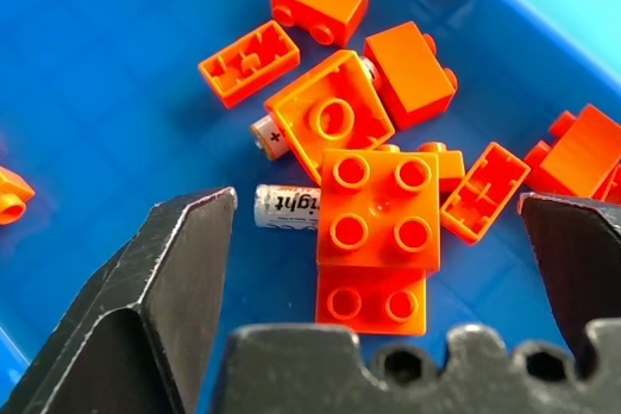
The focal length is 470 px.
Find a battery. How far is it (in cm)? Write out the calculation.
Location: (282, 206)
Edge pixels: (285, 229), (287, 186)
Apparent size = sqrt((287 - 285)**2 + (229 - 186)**2) = 43 px
Physical size ~ 1.4 cm
Distance from the camera = focal length * physical size / apparent size = 470 * 1.4 / 43 = 15.3 cm
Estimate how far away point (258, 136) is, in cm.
16.6
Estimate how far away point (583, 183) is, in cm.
15.4
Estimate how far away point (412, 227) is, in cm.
12.2
